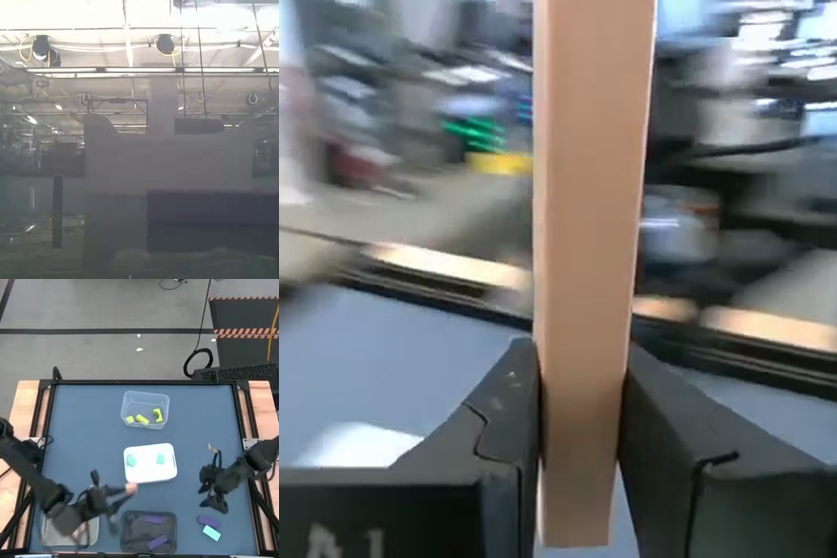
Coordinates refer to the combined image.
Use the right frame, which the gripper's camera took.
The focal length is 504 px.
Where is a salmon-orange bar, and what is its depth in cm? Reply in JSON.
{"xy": [591, 233], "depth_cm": 7.6}
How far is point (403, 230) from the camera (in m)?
3.492
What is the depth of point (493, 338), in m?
0.673
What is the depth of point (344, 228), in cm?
351.3
